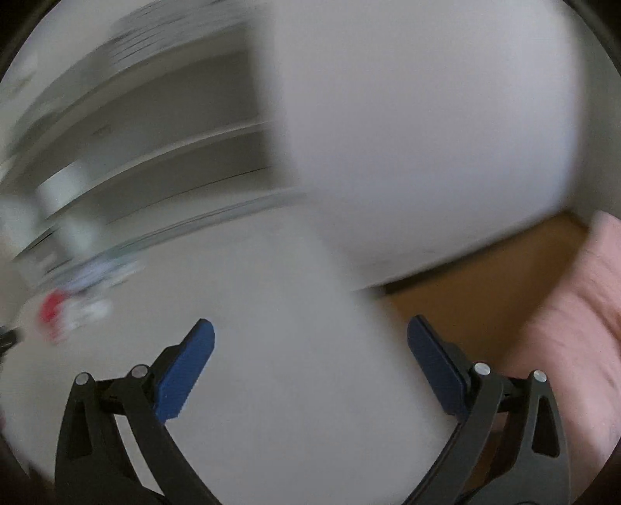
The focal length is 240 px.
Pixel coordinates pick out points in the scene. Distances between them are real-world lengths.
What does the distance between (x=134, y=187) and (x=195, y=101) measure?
0.246 m

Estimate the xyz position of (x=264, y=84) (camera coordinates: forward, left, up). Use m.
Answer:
(0.410, 0.101, 0.362)

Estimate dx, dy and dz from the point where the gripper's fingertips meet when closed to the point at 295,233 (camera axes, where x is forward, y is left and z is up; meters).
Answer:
(0.149, 0.019, 0.060)

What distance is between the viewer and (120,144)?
366 millimetres

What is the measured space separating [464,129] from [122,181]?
1.061 meters

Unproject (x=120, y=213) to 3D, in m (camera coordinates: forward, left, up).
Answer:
(0.453, 0.485, 0.103)

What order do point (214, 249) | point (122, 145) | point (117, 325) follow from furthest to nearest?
point (122, 145)
point (214, 249)
point (117, 325)

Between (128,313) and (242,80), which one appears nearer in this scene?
(128,313)

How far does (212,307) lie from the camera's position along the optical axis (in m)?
0.203

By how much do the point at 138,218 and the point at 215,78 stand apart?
32.9 cm

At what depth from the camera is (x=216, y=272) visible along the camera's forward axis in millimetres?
239

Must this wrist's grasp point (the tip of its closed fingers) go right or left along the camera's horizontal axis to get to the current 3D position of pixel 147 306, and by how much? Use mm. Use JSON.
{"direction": "left", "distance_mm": 175}

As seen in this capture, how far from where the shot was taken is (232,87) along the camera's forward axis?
0.395 m

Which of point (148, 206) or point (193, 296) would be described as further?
point (148, 206)

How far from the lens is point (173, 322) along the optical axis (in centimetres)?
18.9

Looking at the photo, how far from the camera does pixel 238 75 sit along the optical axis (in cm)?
38.2

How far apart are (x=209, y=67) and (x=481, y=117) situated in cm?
90.8

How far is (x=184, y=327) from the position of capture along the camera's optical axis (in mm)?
185

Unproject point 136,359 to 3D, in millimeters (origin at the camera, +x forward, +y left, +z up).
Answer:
(156, 158, -96)

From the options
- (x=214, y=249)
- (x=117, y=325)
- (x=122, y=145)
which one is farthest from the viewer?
(x=122, y=145)

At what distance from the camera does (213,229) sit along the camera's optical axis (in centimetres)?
30.5

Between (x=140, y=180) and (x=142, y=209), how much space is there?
9.7 cm

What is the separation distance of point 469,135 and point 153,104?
0.979 metres

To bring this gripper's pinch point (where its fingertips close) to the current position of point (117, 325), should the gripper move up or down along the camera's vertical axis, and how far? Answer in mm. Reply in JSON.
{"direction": "down", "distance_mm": 40}

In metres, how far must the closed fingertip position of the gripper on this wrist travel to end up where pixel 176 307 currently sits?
0.155

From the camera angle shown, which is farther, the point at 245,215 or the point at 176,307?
the point at 245,215

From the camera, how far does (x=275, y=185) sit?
392mm
